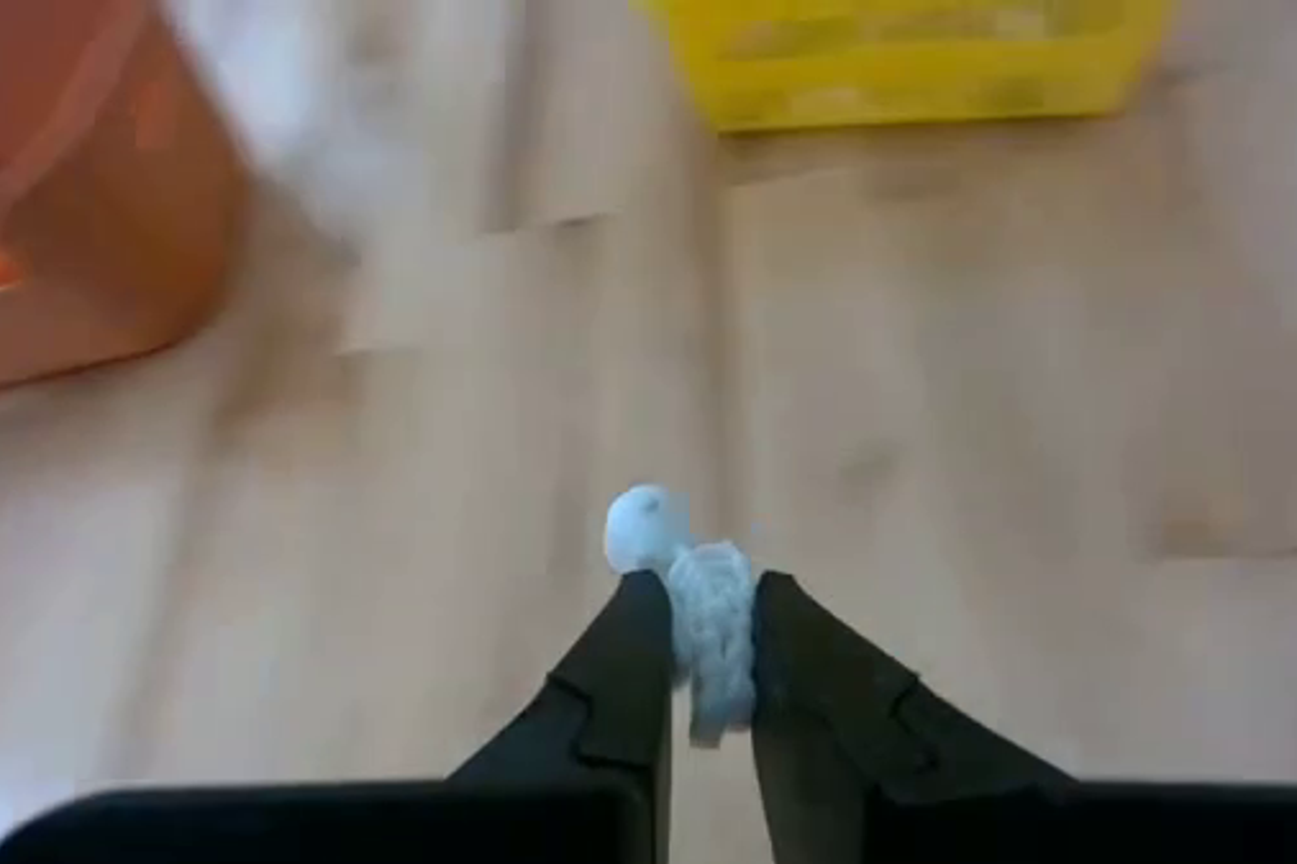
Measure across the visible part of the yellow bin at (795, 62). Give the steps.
Actual size ≈ 13.0 cm
Edge pixels: (680, 65), (1141, 65)
Apparent size = 1141 − 680 = 461 px
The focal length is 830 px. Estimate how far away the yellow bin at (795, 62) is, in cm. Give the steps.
Depth = focal length × actual size / apparent size = 830 × 13.0 / 461 = 23.4 cm
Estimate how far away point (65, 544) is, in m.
0.265
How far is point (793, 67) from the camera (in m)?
0.249
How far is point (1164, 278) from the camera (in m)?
0.212
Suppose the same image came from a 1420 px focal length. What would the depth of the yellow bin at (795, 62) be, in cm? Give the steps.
Depth = focal length × actual size / apparent size = 1420 × 13.0 / 461 = 40.0 cm
